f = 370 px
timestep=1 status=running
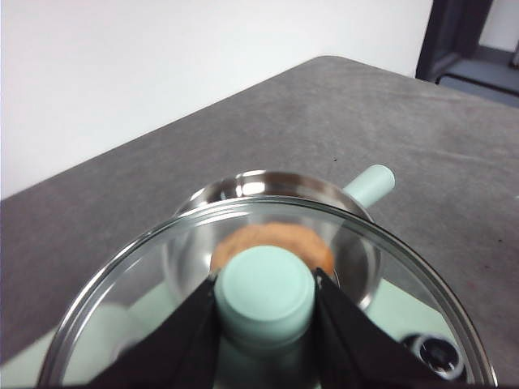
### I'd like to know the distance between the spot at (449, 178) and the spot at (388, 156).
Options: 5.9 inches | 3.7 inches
3.7 inches

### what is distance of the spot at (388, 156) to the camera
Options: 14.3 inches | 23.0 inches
23.0 inches

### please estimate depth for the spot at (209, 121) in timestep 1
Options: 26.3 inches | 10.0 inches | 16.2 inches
26.3 inches

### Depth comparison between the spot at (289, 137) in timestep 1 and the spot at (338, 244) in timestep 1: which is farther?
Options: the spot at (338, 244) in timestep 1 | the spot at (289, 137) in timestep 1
the spot at (289, 137) in timestep 1

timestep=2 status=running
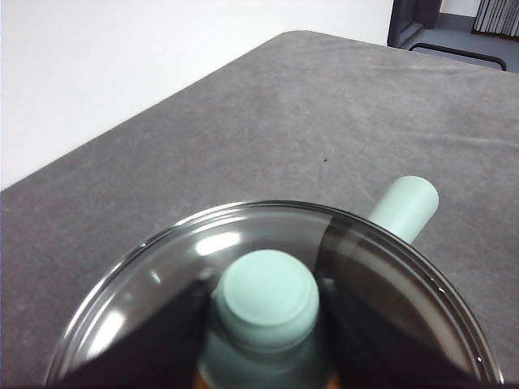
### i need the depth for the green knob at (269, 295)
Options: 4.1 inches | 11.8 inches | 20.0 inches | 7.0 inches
4.1 inches

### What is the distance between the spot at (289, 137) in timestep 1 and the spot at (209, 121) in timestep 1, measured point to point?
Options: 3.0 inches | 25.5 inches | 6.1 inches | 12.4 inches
6.1 inches

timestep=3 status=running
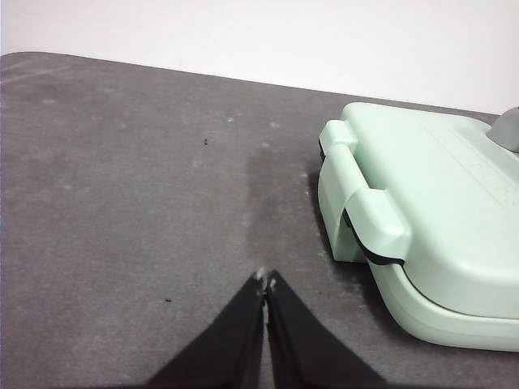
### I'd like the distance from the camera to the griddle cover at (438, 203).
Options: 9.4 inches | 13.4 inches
9.4 inches

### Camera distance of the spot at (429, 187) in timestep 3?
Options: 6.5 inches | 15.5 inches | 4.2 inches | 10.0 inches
10.0 inches

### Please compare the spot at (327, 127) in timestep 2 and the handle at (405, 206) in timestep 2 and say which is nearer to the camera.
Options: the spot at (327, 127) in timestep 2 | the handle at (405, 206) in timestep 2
the handle at (405, 206) in timestep 2

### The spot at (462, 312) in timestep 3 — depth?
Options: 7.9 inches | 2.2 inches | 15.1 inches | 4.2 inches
7.9 inches

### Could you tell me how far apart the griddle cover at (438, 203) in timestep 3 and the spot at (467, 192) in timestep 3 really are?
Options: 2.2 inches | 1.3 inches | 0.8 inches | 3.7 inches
1.3 inches

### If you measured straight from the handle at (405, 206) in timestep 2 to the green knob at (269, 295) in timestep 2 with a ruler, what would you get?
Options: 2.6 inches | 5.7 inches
5.7 inches

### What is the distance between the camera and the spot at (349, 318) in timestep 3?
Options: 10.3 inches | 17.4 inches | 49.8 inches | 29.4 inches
10.3 inches

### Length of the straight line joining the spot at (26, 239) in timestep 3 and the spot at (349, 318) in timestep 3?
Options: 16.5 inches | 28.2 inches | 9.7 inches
9.7 inches

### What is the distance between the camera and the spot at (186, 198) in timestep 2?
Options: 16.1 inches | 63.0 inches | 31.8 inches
16.1 inches

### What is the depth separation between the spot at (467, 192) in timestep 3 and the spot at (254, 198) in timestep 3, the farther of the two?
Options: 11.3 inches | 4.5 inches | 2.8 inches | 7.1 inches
4.5 inches

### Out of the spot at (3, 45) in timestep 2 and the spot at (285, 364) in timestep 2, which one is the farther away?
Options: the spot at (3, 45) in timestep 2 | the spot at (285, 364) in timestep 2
the spot at (3, 45) in timestep 2

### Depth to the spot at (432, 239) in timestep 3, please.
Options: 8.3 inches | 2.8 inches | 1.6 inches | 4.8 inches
8.3 inches

